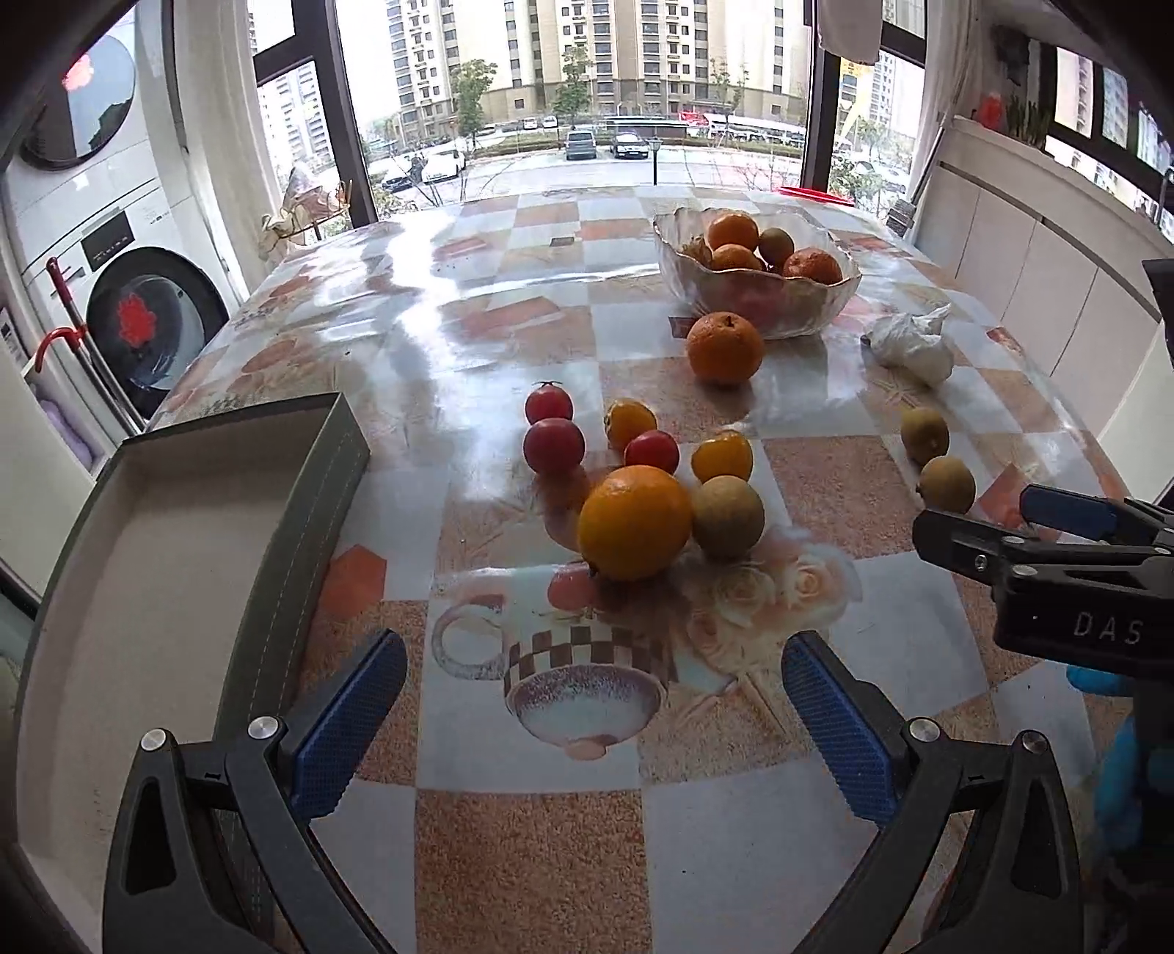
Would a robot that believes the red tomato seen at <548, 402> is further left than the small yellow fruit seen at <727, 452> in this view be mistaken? no
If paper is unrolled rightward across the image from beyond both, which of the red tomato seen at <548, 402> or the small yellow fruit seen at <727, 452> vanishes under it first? the red tomato
